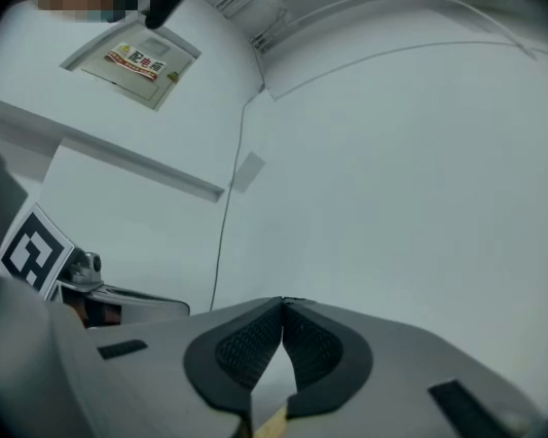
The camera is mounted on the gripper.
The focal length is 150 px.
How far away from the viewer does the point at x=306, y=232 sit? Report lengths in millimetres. about 493 millimetres
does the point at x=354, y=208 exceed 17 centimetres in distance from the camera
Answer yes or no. yes
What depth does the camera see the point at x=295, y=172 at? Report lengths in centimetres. about 57.5 centimetres
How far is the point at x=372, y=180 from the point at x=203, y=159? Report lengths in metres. about 0.606 metres
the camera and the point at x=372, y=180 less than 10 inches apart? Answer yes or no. no
